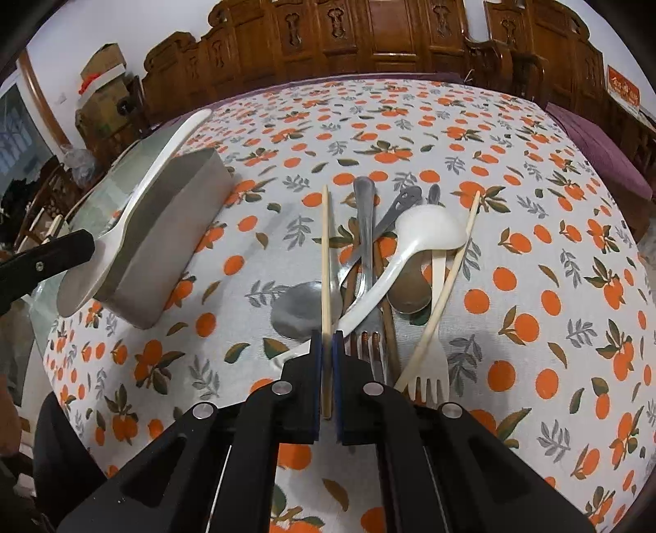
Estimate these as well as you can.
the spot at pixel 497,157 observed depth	0.23 m
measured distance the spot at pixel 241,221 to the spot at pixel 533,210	0.29 m
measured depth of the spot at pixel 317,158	0.27 m
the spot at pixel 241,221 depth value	0.24 m
